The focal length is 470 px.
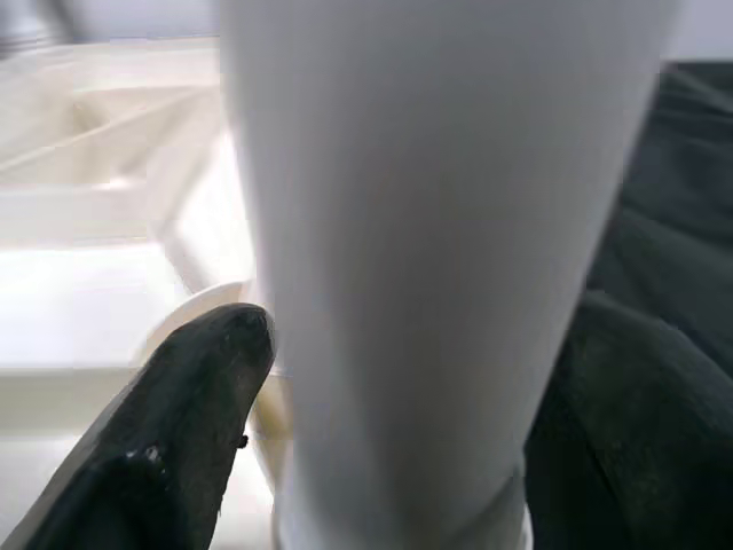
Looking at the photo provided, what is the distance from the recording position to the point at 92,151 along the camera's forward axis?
274mm

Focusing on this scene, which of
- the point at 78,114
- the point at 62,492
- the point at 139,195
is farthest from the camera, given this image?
the point at 78,114

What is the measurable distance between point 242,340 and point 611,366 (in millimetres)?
56

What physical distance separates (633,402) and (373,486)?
0.038 metres

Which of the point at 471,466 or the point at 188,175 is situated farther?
the point at 188,175

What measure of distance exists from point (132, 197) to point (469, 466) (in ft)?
0.722

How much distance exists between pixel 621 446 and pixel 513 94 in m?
0.050

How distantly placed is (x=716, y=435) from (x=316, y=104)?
6.4 centimetres

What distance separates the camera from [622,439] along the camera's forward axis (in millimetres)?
64

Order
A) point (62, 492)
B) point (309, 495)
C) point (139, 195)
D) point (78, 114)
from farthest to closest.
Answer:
point (78, 114) → point (139, 195) → point (309, 495) → point (62, 492)

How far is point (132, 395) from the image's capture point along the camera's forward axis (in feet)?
0.201

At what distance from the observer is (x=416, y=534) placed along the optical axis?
0.064m

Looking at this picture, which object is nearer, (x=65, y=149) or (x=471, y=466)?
(x=471, y=466)

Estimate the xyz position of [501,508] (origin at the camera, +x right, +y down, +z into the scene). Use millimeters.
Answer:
(20, 35, 67)

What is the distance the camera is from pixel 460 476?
0.209 ft

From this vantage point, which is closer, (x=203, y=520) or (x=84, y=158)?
(x=203, y=520)

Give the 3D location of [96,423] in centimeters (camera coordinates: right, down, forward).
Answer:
(-3.5, 2.0, 6.1)

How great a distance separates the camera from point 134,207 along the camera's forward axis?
9.06 inches

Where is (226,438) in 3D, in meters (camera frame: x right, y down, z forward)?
(-0.020, 0.025, 0.068)

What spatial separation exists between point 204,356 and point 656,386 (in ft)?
0.205

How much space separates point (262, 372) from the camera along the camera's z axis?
7.9cm

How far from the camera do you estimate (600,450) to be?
0.066 meters

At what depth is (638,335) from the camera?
66 millimetres
